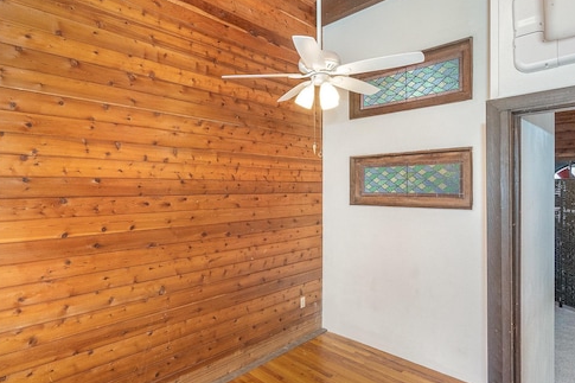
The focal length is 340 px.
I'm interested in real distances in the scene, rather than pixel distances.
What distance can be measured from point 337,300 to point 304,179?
1453 mm

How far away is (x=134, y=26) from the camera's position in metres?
2.50

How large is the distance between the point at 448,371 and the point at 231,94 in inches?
126

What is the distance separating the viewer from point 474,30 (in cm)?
296

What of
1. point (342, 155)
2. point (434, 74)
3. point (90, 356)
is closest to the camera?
point (90, 356)

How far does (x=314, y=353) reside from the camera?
358 cm

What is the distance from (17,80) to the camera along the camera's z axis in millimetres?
2002

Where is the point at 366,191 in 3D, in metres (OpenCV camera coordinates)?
(0.87, -0.01, 3.75)

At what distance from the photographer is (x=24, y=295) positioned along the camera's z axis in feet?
6.81

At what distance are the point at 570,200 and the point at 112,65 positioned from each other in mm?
6218

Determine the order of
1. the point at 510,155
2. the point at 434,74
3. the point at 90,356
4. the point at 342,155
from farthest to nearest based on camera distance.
1. the point at 342,155
2. the point at 434,74
3. the point at 90,356
4. the point at 510,155

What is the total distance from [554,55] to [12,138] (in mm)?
2982

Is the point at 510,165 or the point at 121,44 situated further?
the point at 121,44

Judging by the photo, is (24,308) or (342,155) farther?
(342,155)

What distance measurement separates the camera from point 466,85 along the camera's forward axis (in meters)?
2.99

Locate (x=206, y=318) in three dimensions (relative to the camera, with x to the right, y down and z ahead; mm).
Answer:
(-698, 1091, 3014)

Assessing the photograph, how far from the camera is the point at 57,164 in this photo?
7.08 ft

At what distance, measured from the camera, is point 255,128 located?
338cm

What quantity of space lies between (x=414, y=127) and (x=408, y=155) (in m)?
0.28

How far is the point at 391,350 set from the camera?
139 inches

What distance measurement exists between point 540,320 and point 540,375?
14.0 inches

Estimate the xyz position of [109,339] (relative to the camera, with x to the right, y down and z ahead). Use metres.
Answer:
(-1.24, 1.03, 2.45)

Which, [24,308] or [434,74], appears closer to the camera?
[24,308]
